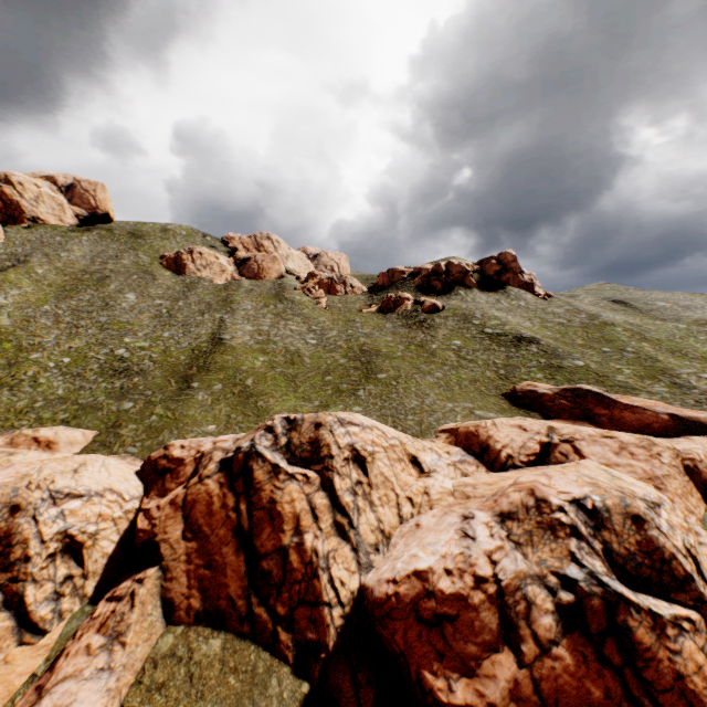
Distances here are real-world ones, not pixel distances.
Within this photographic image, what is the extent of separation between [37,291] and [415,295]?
200ft

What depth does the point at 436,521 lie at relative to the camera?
19453 mm

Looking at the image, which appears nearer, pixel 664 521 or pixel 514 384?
pixel 664 521

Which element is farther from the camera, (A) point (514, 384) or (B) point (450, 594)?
(A) point (514, 384)

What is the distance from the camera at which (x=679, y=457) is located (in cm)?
2467

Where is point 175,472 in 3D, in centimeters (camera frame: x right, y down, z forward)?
(-1147, 764, 2273)

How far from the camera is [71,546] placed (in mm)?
18703

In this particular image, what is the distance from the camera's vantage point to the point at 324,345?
5094cm

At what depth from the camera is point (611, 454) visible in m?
25.0

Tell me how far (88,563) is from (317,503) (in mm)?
12664

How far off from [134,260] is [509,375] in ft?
241

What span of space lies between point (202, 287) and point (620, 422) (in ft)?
214

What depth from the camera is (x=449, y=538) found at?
1662 centimetres

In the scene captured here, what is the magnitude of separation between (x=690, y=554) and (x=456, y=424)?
51.6 ft

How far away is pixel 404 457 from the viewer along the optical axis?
24.0 meters

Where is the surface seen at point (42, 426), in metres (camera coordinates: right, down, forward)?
(-29.17, 6.89, 33.16)

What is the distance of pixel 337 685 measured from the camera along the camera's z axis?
14.7 metres

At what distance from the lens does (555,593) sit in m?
14.3

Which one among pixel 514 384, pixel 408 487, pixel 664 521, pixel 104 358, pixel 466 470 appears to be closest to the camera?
pixel 664 521

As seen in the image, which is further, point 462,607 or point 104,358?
point 104,358

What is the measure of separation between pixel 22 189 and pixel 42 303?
42441mm

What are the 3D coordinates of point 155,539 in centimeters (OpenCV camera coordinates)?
(-1082, 1016, 1930)

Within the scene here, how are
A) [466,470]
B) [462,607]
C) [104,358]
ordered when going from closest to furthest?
[462,607] → [466,470] → [104,358]
